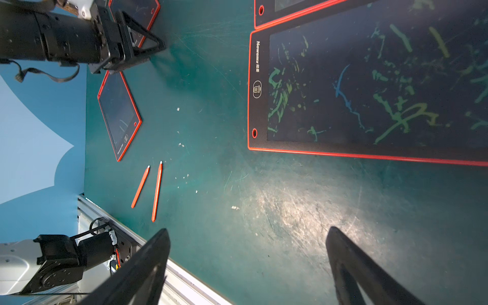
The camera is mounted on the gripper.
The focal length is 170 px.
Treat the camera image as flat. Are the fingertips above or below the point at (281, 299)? In the camera image, the fingertips are above the point at (281, 299).
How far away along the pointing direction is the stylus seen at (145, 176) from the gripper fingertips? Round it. The stylus seen at (145, 176): 24 centimetres.
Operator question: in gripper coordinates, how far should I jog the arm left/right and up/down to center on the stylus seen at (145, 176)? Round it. Aligning the claw with the stylus seen at (145, 176) in the gripper frame takes 22 centimetres to the left and 13 centimetres down.
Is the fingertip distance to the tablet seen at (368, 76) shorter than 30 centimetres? Yes
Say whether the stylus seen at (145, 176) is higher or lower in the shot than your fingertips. The stylus seen at (145, 176) is higher in the shot.
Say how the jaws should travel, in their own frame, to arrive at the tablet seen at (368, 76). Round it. The gripper should go 11 centimetres to the right, 7 centimetres up and 11 centimetres forward.
